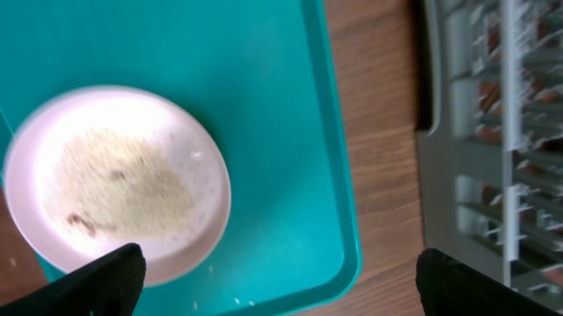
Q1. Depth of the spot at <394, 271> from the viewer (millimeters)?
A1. About 341 mm.

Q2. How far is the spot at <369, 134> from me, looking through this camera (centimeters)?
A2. Roughly 29.7 cm from the viewpoint.

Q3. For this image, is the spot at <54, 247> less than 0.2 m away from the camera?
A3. No.

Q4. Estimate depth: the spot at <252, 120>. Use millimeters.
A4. It's about 275 mm away.

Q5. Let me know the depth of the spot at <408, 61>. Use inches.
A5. The depth is 11.2 in.

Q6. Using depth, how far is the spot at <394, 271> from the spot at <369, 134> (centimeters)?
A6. Roughly 17.2 cm in a straight line.

